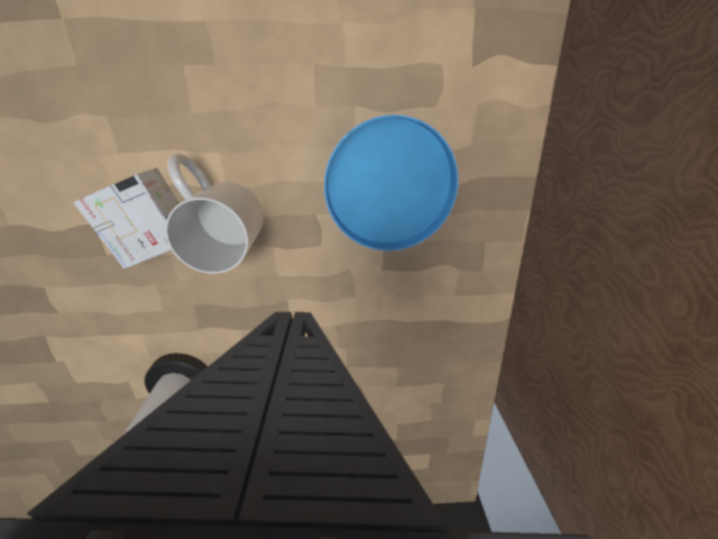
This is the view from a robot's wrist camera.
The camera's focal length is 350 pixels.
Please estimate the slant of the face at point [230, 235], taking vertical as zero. 90 degrees
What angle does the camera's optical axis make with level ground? 65 degrees
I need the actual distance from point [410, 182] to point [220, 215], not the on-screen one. 8.8 inches
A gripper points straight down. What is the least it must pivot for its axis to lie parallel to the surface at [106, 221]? 90 degrees
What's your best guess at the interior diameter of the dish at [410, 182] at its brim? 5.6 inches
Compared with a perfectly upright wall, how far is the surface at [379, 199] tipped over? 90 degrees
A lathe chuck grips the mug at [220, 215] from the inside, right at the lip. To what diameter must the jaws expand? 2.9 inches
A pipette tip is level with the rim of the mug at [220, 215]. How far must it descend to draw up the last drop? 3.0 inches
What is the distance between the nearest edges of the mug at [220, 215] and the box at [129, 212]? 0.4 inches
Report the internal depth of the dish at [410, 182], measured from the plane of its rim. 0.7 inches
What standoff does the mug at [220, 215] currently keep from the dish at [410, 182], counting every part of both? 3.0 inches
